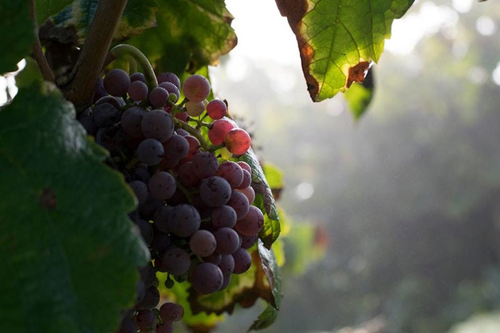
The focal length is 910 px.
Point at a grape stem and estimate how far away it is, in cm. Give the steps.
Location: (138, 59)
Edge pixels: (116, 45), (157, 81)
Size in pixels = sqrt((157 - 116)^2 + (81 - 45)^2) = 55 px
Real size ≈ 2.5 cm
Distance = focal length * real size / size in pixels = 910 * 2.5 / 55 = 41.4 cm
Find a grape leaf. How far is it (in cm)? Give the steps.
Location: (266, 199)
Edge pixels: (250, 148), (269, 248)
Size in pixels = sqrt((269 - 250)^2 + (248 - 148)^2) = 102 px
Real size ≈ 4.9 cm
Distance = focal length * real size / size in pixels = 910 * 4.9 / 102 = 43.7 cm
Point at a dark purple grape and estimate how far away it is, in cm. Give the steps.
Location: (157, 125)
Edge pixels: (143, 117), (172, 134)
Size in pixels = sqrt((172 - 143)^2 + (134 - 117)^2) = 34 px
Real size ≈ 1.4 cm
Distance = focal length * real size / size in pixels = 910 * 1.4 / 34 = 37.5 cm
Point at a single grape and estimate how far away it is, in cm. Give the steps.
Location: (206, 278)
Edge pixels: (189, 278), (223, 277)
Size in pixels = sqrt((223 - 189)^2 + (278 - 277)^2) = 34 px
Real size ≈ 1.4 cm
Distance = focal length * real size / size in pixels = 910 * 1.4 / 34 = 37.5 cm
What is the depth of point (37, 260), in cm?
31.9
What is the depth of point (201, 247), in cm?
38.3
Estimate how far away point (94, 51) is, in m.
0.397
